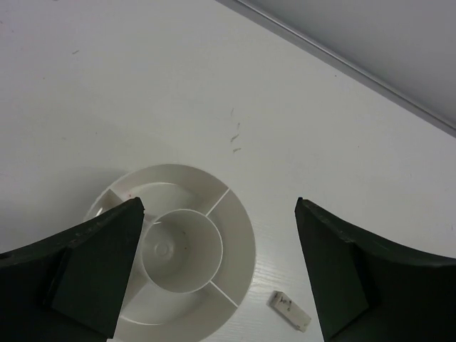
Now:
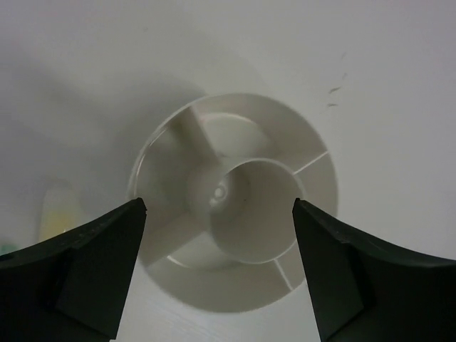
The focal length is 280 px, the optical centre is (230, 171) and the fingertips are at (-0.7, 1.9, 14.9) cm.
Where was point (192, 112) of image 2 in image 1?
[113, 192]
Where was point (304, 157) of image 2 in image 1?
[215, 199]
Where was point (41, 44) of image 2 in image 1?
out of view
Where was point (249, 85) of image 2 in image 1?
[163, 156]
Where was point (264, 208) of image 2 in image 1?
[200, 248]
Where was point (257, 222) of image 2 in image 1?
[197, 261]
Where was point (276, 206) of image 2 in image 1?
[205, 243]
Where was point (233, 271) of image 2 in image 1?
[194, 312]
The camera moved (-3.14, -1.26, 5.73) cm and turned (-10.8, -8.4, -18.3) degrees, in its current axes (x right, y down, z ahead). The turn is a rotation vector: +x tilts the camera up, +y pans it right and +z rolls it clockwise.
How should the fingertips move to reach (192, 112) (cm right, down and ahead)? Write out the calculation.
Match in image 1: (113, 192)
Lens distortion: small
With the camera's turn undone = (113, 192) rotated by (10.8, 8.4, 18.3) degrees = (164, 110)
Parallax in x = 164 - 192 = -28 px
Pixels from centre = 164 - 230 = -66 px
Depth = (focal length * move right - pixels from centre * move ahead) / parallax = (280 * (-3.14) - (-66) * 5.73) / (-28) = (-879.2 - (-378.18)) / (-28) = -501.02 / (-28) = 17.9 cm
Right of the camera = (x - centre x) * depth / focal length = (192 - 230) * 17.9 / 280 = -2.4 cm
Down from the camera = (y - centre y) * depth / focal length = (112 - 171) * 17.9 / 280 = -3.8 cm
From the fingertips = (right, down, depth) - fingertips = (-2.4, -3.8, 17.9) - (-0.7, 1.9, 14.9) = (-1.7, -5.7, 3.0) cm
Would closing now pinch that exact spot? no
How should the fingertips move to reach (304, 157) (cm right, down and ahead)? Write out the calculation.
Match in image 1: (215, 199)
Lens distortion: small
With the camera's turn undone = (215, 199) rotated by (10.8, 8.4, 18.3) degrees = (256, 147)
Parallax in x = 256 - 304 = -48 px
Pixels from centre = 256 - 230 = 26 px
Depth = (focal length * move right - pixels from centre * move ahead) / parallax = (280 * (-3.14) - 26 * 5.73) / (-48) = (-879.2 - 148.98) / (-48) = -1028.18 / (-48) = 21.4 cm
Right of the camera = (x - centre x) * depth / focal length = (304 - 230) * 21.4 / 280 = 5.7 cm
Down from the camera = (y - centre y) * depth / focal length = (157 - 171) * 21.4 / 280 = -1.1 cm
From the fingertips = (right, down, depth) - fingertips = (5.7, -1.1, 21.4) - (-0.7, 1.9, 14.9) = (6.4, -3.0, 6.5) cm
Would closing now pinch that exact spot? no
